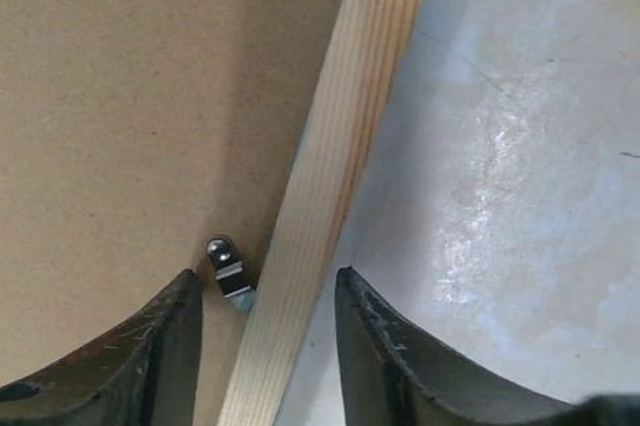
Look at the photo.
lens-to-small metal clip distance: 15.3 centimeters
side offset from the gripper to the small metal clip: 1.0 centimeters to the left
